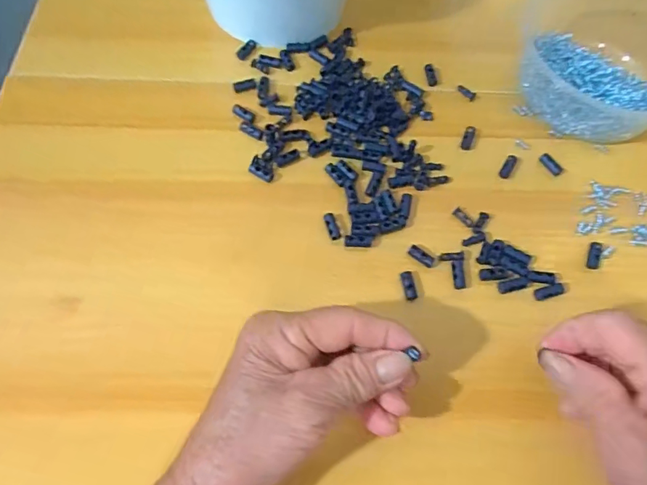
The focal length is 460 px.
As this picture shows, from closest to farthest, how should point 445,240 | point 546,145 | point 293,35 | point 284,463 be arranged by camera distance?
point 284,463, point 445,240, point 546,145, point 293,35

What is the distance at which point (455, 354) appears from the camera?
287 mm

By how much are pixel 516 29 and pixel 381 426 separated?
0.402m

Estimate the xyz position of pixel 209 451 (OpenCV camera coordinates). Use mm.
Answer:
(-50, 91, 200)

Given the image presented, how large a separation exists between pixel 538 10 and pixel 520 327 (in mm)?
322

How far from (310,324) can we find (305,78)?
223mm

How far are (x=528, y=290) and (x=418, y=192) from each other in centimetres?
9.8

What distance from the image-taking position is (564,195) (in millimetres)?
330

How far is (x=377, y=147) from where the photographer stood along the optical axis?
341mm

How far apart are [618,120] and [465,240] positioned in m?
0.144

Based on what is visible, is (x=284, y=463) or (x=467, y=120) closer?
(x=284, y=463)

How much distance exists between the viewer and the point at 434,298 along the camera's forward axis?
0.296 meters

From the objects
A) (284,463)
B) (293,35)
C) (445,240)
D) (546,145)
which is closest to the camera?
(284,463)

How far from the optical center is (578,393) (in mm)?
231

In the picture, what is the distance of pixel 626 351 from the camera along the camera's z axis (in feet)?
0.711

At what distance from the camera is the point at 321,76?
0.366 m

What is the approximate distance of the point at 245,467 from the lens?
7.60 inches

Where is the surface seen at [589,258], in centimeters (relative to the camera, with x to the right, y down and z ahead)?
(17.9, 1.1, 30.8)

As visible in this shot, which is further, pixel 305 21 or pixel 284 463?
pixel 305 21

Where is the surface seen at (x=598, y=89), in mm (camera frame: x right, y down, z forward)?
(211, -118, 352)

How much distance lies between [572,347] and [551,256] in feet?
0.275

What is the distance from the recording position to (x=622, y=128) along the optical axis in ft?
1.079

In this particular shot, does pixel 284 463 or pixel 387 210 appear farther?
pixel 387 210
